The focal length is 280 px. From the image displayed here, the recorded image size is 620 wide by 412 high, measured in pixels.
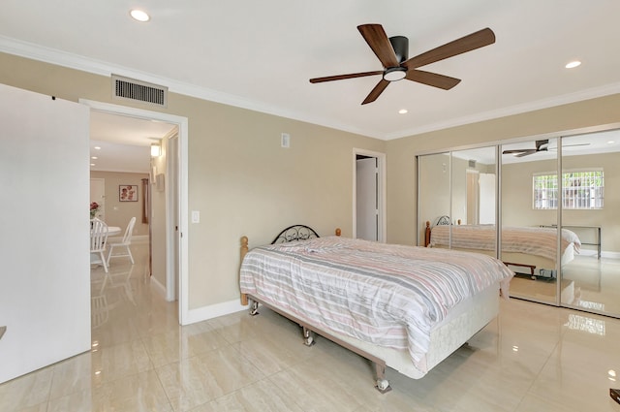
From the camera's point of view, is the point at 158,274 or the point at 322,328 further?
the point at 158,274

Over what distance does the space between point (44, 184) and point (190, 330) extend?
6.21ft

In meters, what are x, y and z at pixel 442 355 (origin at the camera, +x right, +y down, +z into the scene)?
(0.97, 1.10, 2.07)

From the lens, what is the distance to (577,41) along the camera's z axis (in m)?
2.30

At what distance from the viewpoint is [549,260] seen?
12.3ft

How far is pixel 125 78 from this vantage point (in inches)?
110

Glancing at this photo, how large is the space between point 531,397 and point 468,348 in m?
0.68

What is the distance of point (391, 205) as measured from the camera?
17.7 feet

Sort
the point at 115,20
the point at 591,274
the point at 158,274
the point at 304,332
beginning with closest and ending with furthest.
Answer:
the point at 115,20, the point at 304,332, the point at 591,274, the point at 158,274

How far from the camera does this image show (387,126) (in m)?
4.92

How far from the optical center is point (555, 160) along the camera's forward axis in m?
3.69

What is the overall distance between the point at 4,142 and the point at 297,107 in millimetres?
2917

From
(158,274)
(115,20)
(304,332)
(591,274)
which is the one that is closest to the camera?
(115,20)

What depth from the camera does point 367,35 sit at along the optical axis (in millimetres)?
1745

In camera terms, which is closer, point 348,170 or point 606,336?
point 606,336

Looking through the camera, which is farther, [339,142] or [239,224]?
[339,142]

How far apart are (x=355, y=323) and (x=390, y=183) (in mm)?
3751

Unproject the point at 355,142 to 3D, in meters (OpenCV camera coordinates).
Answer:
(0.79, -1.11, 4.97)

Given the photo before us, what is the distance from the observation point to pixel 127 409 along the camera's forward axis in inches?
72.4

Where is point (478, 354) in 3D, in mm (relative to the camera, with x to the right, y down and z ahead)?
(1490, 1314, 2506)

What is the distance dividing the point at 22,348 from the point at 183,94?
2.68 m

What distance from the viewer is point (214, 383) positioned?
2.12 m

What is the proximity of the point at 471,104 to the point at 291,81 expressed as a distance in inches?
96.8
